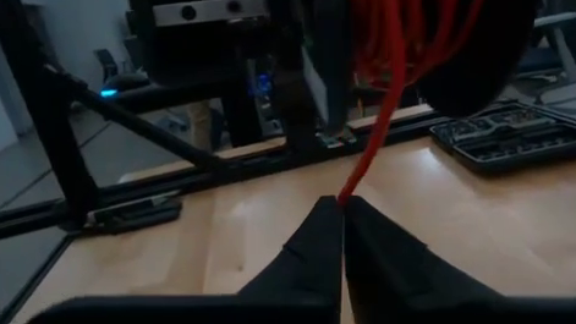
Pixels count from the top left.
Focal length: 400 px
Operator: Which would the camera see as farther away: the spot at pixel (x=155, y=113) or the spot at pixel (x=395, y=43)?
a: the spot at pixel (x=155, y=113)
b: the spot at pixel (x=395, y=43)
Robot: a
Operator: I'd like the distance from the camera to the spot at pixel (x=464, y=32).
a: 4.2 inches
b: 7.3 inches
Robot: a
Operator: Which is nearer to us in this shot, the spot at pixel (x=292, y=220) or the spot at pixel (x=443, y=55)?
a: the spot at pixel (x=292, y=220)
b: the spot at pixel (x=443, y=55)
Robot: b
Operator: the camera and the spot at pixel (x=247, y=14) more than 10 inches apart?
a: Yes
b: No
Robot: b
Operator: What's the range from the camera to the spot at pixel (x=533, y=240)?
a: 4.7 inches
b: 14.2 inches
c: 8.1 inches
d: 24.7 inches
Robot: b
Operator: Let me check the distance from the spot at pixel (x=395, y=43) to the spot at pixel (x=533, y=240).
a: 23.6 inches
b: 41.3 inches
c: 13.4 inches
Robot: c
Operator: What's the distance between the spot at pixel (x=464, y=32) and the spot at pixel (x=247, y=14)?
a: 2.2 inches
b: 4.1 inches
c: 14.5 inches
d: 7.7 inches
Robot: b
